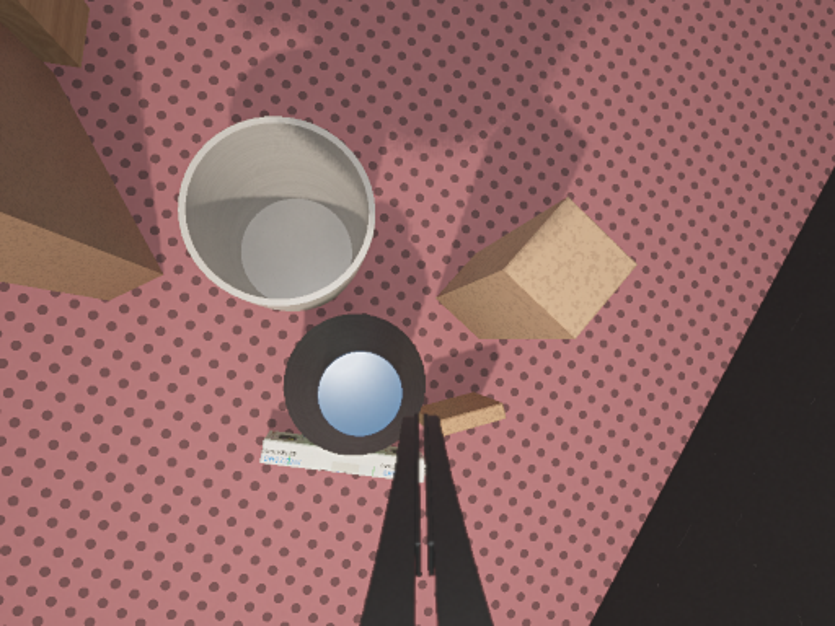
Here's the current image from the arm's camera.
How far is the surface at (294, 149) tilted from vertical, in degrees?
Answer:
1°
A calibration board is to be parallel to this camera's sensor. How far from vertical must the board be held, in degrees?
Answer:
81°
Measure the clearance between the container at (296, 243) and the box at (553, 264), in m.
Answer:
0.050 m
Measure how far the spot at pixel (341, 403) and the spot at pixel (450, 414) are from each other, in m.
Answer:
0.102 m
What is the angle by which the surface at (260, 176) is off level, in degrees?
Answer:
88°
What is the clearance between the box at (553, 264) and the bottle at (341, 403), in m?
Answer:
0.039 m
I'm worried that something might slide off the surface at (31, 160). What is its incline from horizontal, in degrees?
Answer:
90°
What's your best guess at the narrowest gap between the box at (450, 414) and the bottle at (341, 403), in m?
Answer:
0.015 m
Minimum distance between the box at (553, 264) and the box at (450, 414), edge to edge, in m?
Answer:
0.034 m
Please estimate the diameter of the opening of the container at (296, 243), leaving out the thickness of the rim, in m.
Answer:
0.073 m
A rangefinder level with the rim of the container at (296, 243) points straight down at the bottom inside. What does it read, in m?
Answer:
0.103 m
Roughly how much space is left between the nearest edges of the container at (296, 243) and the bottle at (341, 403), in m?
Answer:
0.009 m
